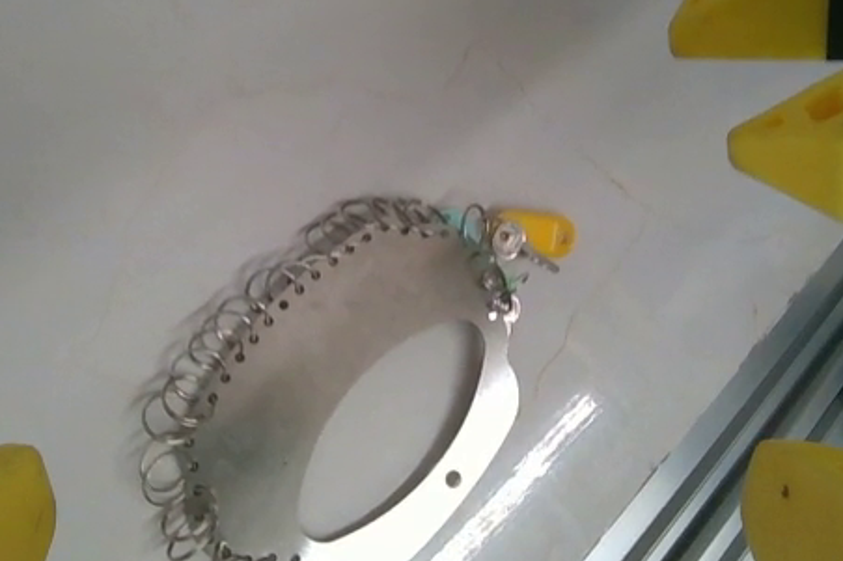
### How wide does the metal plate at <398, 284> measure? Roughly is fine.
119 millimeters.

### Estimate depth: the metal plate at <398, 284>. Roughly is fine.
340 millimeters.

